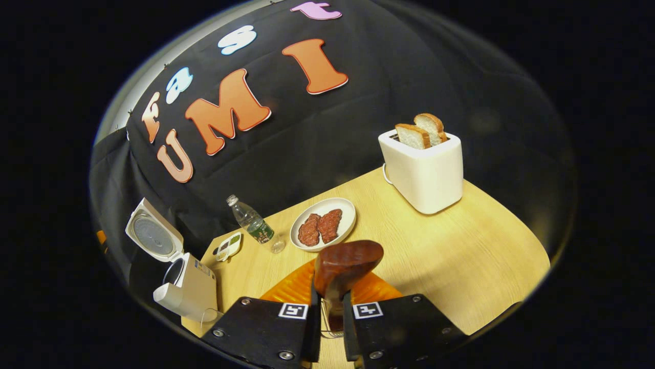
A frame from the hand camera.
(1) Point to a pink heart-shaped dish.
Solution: I can't find the pink heart-shaped dish in this picture.
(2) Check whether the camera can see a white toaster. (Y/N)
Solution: Y.
